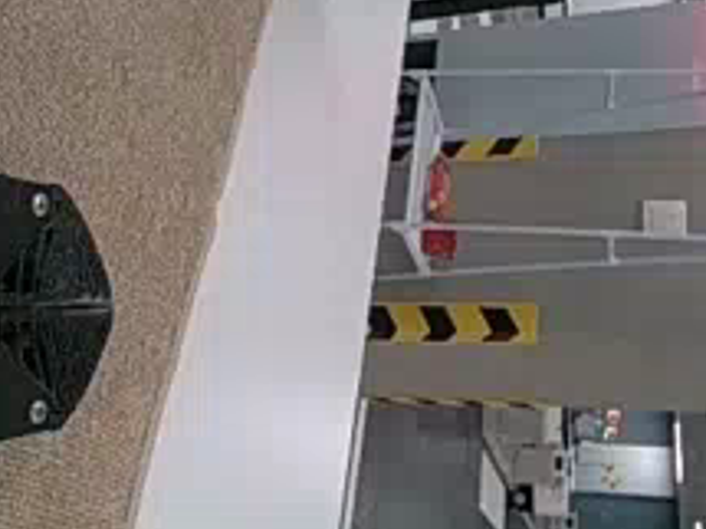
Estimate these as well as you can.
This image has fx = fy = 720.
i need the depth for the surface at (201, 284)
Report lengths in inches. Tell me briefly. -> The surface at (201, 284) sits 11.6 in from the camera.
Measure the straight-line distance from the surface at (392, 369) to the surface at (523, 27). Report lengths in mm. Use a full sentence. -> In the real scene, the surface at (392, 369) and the surface at (523, 27) are separated by 1355 mm, point to point.
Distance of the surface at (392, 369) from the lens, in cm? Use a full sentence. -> Seen from the camera, the surface at (392, 369) lies at a depth of 259.6 cm.
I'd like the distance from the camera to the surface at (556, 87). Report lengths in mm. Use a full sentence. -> From where the picture was taken, the surface at (556, 87) is about 2489 mm away.
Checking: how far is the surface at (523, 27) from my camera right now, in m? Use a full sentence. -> The surface at (523, 27) appears at a camera distance of 2.691 m.
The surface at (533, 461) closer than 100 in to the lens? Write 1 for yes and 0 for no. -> 0
